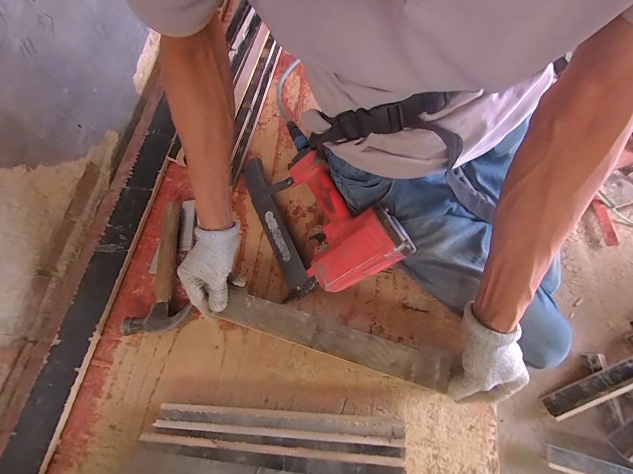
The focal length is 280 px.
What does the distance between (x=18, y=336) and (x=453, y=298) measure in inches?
30.04

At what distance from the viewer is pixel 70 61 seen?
55.1 centimetres

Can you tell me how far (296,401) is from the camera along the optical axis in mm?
456

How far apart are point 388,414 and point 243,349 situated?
260 millimetres

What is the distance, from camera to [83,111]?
0.570 m

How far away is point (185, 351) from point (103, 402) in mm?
146

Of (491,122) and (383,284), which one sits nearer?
(491,122)

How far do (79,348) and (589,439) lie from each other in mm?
1493

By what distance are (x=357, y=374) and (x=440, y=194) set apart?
0.322 m

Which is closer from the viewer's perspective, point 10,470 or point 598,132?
point 598,132

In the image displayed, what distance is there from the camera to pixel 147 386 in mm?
470

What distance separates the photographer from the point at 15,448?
42.9 centimetres

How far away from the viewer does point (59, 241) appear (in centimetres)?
55.7

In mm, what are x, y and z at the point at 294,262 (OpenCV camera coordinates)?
(-38, 45, 493)

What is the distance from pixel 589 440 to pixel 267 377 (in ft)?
3.936

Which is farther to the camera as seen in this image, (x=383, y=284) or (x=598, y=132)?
(x=383, y=284)

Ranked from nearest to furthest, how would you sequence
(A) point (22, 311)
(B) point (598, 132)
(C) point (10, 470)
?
(B) point (598, 132)
(C) point (10, 470)
(A) point (22, 311)

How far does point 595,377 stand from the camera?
1.000 m

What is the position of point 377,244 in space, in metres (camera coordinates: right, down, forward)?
(0.089, 0.011, 0.410)

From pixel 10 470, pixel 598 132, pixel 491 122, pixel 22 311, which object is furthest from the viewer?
pixel 22 311

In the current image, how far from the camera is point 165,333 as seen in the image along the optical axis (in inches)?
19.46

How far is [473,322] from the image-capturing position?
1.211 feet

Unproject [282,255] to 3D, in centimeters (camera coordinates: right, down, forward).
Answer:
(-6.0, 3.3, 50.4)
